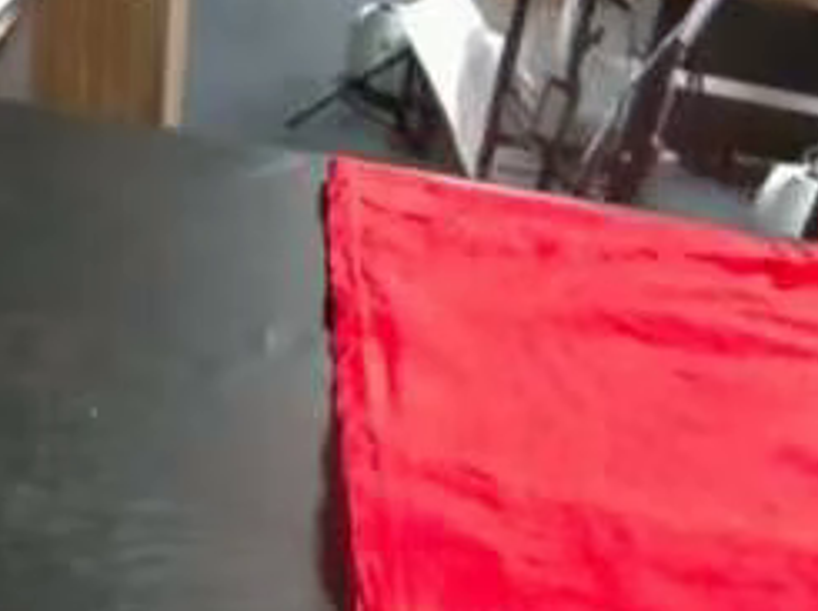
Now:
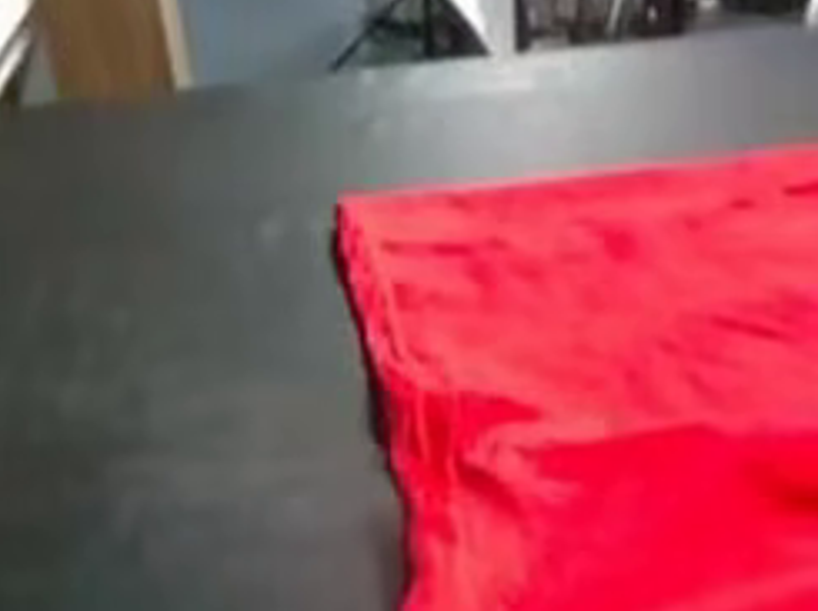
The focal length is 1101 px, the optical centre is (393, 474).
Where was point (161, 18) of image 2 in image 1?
[166, 36]
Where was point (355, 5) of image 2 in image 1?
[335, 62]
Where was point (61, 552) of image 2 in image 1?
out of view
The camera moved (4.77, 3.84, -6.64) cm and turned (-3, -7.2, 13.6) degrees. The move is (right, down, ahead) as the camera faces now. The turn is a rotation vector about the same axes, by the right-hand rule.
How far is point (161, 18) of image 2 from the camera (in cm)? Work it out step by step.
Same point in image 1: (166, 36)
Lens distortion: small
Without the rotation = (166, 36) rotated by (3, 7.2, -13.6) degrees = (200, 29)
Disparity in x = 200 − 161 = 39 px
Pixels from centre = 200 − 393 = -193 px
Depth = (focal length × move right − pixels from centre × move ahead) ÷ disparity = (1101 × 4.77 − (-193) × (-6.64)) ÷ 39 = (5251.77 − 1281.52) ÷ 39 = 3970.25 ÷ 39 = 101.8 cm
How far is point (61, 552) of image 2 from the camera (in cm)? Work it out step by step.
Same point in image 1: out of view, so can't triangulate
Estimated depth ≈ 30.7 cm
